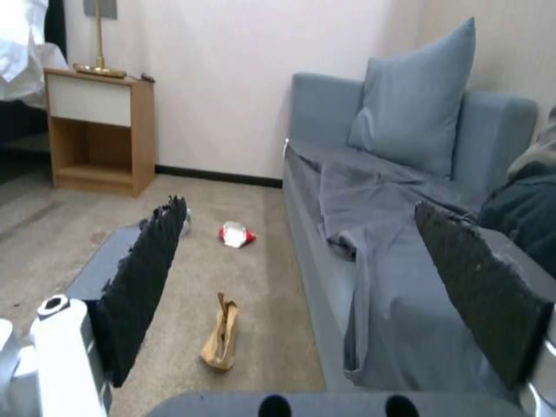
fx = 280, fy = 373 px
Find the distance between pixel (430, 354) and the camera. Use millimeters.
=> 425 mm
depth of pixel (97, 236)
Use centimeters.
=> 111.2 cm
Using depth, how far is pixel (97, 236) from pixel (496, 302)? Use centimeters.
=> 129.5 cm
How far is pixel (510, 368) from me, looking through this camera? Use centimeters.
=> 8.0 cm
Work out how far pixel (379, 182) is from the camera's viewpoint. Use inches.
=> 36.0 in
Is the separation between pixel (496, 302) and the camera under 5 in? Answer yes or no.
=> yes
